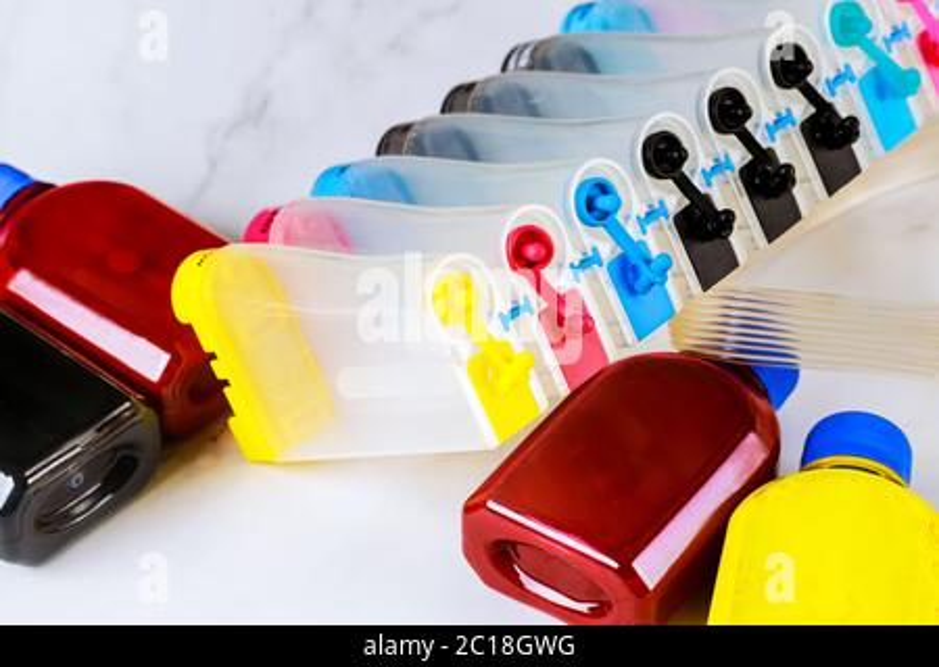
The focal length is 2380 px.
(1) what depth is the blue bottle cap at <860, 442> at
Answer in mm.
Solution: 592 mm
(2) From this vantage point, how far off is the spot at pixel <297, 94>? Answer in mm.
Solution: 788 mm
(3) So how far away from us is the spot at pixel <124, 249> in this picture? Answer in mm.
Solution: 675 mm
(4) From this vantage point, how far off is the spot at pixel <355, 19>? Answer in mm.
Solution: 793 mm
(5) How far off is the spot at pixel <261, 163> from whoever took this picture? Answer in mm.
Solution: 783 mm
